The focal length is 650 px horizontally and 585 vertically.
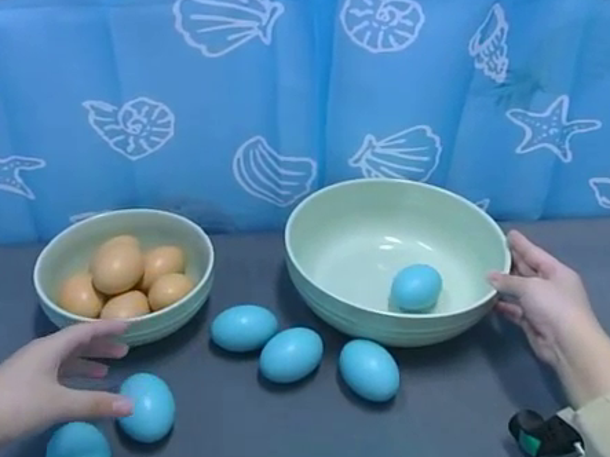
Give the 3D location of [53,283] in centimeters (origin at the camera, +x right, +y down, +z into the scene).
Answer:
(-22.3, 5.3, 58.9)

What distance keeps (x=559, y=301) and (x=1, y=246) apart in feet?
1.862

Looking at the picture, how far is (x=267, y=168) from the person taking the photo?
0.668 meters

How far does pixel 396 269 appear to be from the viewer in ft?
2.142

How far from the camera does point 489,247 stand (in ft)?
2.085

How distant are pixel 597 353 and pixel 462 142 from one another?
30.5 centimetres

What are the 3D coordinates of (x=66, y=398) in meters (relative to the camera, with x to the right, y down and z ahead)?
(-0.148, 0.116, 0.424)

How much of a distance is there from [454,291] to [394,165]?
0.499ft

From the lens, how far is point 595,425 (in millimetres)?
444

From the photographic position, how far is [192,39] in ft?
1.890

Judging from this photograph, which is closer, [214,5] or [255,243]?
[214,5]

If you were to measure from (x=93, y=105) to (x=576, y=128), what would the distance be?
19.56 inches

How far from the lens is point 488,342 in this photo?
24.42 inches

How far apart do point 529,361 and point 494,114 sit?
0.274 m

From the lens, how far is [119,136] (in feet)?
2.068

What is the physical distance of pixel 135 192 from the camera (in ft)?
2.270

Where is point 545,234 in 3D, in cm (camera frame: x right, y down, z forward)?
(27.3, 0.6, 75.1)

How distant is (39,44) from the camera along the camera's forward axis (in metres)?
0.557

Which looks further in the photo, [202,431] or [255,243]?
[255,243]

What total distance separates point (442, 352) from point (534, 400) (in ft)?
0.279
